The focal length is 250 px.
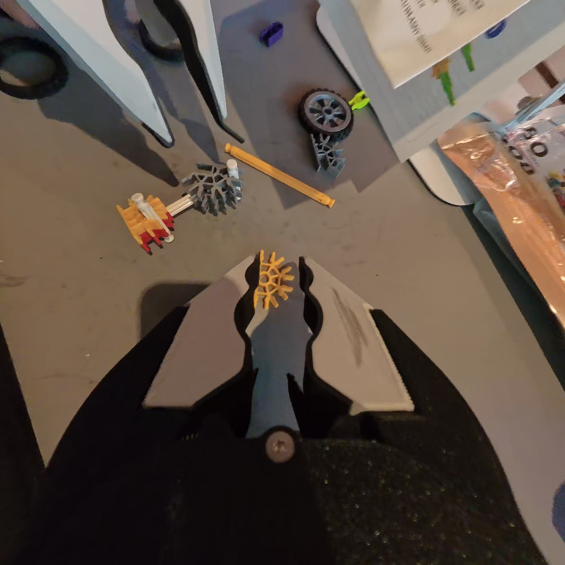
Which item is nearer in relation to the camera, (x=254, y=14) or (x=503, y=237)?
(x=503, y=237)

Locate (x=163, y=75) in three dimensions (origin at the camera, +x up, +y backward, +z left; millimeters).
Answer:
(155, -192, 89)

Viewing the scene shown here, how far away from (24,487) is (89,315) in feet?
0.263

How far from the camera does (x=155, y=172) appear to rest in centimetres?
17.2

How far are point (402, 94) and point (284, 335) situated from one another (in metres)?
0.154

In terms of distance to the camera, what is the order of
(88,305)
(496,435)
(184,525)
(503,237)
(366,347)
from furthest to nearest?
(503,237)
(496,435)
(88,305)
(366,347)
(184,525)

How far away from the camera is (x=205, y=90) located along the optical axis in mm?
132

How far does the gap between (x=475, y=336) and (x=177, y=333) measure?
0.200m

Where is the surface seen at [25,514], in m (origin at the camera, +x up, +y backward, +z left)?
(-0.101, -0.108, 0.112)

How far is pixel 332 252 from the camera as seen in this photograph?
17.9 centimetres

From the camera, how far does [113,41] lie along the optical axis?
0.100m

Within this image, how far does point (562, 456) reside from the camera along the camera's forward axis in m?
0.169

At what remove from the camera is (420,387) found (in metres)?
0.067

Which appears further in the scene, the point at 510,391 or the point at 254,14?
the point at 254,14

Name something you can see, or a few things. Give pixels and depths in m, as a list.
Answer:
- yellow connector [271,283]: 0.160 m

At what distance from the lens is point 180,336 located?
0.268ft

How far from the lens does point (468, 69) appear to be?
12.2 cm

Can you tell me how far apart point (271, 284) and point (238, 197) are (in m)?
0.063
